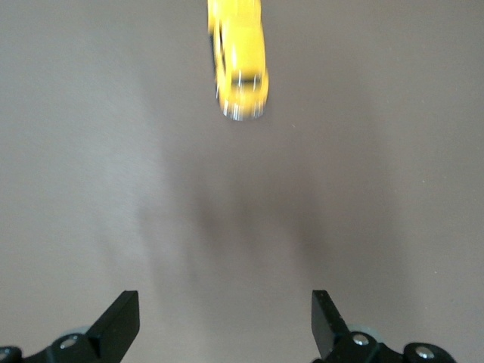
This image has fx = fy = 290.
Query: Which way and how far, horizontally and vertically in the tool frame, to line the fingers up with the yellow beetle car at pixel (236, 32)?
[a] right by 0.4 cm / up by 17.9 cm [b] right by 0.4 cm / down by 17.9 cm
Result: [a]
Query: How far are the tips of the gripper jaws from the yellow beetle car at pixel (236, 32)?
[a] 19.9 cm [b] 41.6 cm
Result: [a]
